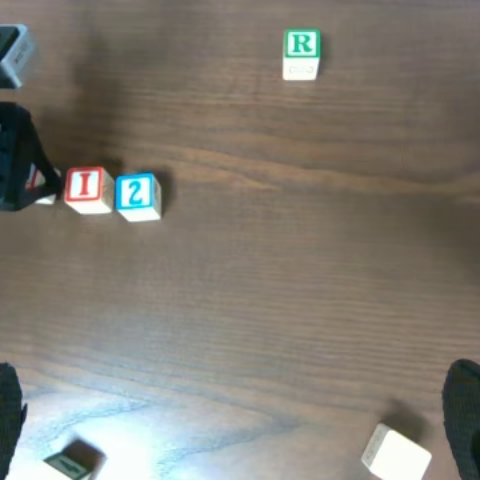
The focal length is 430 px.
- Spatially speaking, is the gripper on the right-hand side of the pale wooden cube seen at [88, 198]? Yes or no?
= yes
- Hey, can you tell whether the gripper is left or right of the pale block seen at [139, 188] in this picture?
= right
- fingertips past the pale wooden cube seen at [88, 198] after moving the gripper 600mm forward? Yes or no?
= yes
